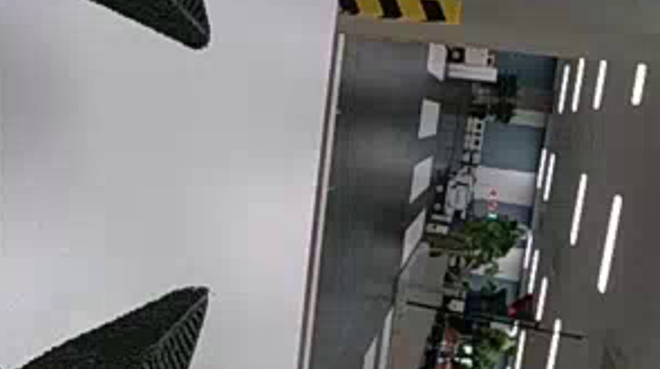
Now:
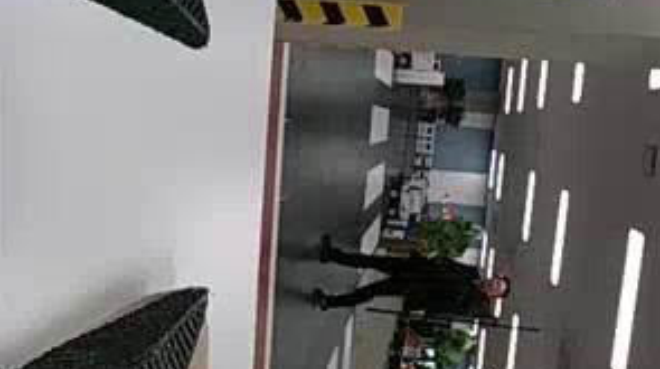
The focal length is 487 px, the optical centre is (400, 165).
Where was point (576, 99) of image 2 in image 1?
[635, 101]
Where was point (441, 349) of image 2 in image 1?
[479, 348]
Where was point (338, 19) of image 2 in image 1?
[395, 12]
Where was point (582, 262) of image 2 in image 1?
[633, 272]
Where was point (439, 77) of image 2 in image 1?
[492, 72]
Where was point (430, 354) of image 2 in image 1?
[468, 351]
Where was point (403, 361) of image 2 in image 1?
[440, 356]
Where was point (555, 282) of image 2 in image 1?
[602, 290]
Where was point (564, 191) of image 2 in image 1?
[617, 196]
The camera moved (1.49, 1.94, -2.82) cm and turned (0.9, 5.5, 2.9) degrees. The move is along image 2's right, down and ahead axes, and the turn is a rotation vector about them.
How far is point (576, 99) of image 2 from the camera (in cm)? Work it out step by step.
Match in image 1: (635, 101)
Lens distortion: small
Without the rotation = (635, 101) rotated by (-0.9, -5.5, -2.9) degrees = (576, 101)
Parallax in y = 101 − 99 = 2 px, too small to triangulate
Depth by eye ≈ 635.0 cm
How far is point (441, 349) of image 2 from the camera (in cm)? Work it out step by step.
Match in image 1: (479, 348)
Lens distortion: small
Without the rotation = (479, 348) rotated by (-0.9, -5.5, -2.9) degrees = (441, 352)
Parallax in y = 352 − 349 = 3 px, too small to triangulate
Depth by eye ≈ 1008.5 cm
